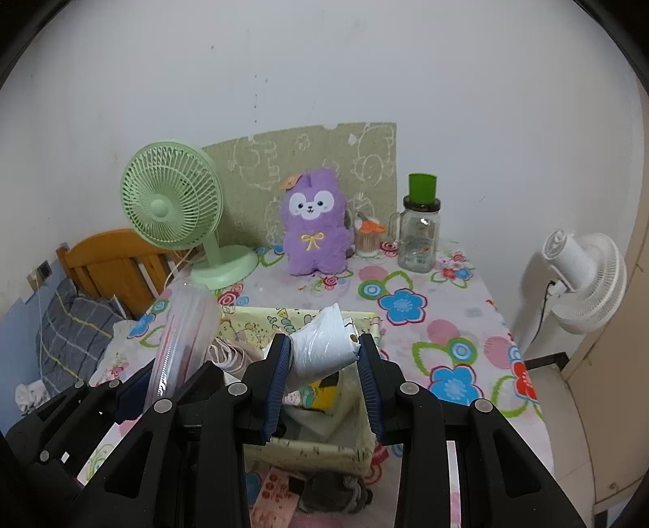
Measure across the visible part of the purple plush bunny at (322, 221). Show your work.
Actual size ≈ 11.7 cm
Opposite edges: (285, 229), (343, 218)
Apparent size = √((343 - 285)² + (229 - 218)²) = 59 px
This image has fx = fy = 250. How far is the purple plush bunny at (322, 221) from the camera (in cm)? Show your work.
Depth = focal length · actual size / apparent size = 250 · 11.7 / 59 = 49.6 cm
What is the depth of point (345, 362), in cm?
11.0
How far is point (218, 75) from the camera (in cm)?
38.8
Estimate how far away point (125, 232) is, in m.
0.617
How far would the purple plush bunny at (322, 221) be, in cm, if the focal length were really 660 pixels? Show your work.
Depth = focal length · actual size / apparent size = 660 · 11.7 / 59 = 130.9 cm
